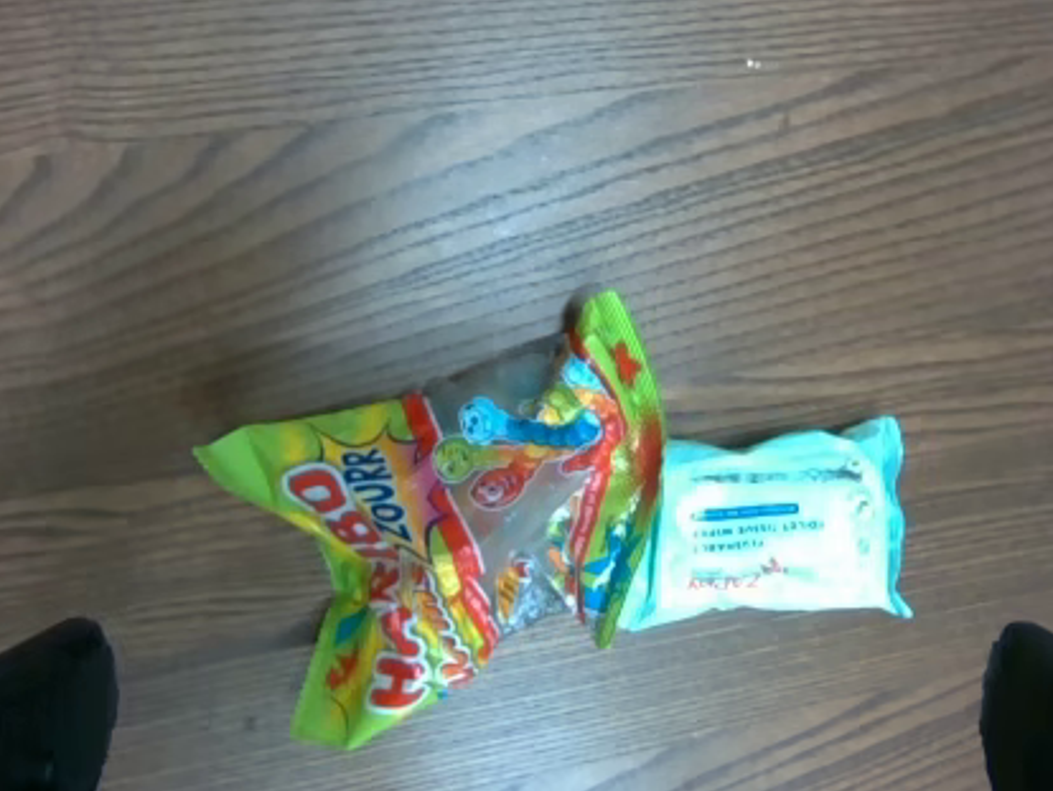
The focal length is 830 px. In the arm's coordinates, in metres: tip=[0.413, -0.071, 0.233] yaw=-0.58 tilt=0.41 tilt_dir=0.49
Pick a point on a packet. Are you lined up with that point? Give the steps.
Packet: at (779, 527)
Spot straight below the gripper: (420, 412)
Gap right in the picture ≈ 0.143 m
Gap up in the picture ≈ -0.051 m
Picture right, in the arm's axes = (cos(yaw), sin(yaw)) = (cos(-0.58), sin(-0.58)) = (0.836, -0.548)
Picture up, in the arm's axes = (-sin(yaw), cos(yaw)) = (0.548, 0.836)
Move = gap right × picture right + gap up × picture up = 0.143 × (0.836, -0.548) + (-0.051) × (0.548, 0.836) = (0.092, -0.121) m
Goal = tip + move = (0.413, -0.071) + (0.092, -0.121) = (0.505, -0.192) m
Length of the move = √(0.092² + (-0.121)²) = 0.152 m
Lined up (within 0.02 m)? 0.152 ≥ 0.02, so no
